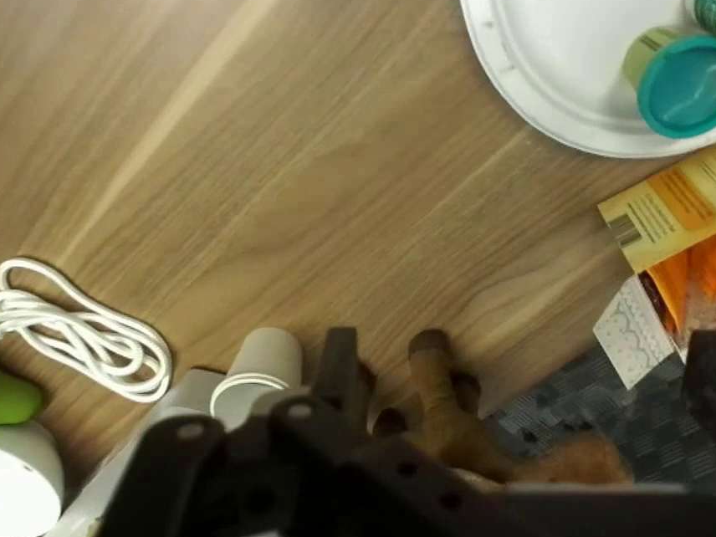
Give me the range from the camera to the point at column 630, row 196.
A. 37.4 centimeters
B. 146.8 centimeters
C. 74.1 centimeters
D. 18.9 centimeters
A. 37.4 centimeters
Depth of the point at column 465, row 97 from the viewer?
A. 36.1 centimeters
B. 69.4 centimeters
A. 36.1 centimeters
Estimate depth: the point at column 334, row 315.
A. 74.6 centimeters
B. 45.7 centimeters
B. 45.7 centimeters
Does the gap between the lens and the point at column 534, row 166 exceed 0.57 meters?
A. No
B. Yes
A. No
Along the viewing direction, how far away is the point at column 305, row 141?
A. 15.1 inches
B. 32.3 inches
A. 15.1 inches
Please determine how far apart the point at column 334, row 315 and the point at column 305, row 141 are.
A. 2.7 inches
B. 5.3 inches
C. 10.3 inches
B. 5.3 inches
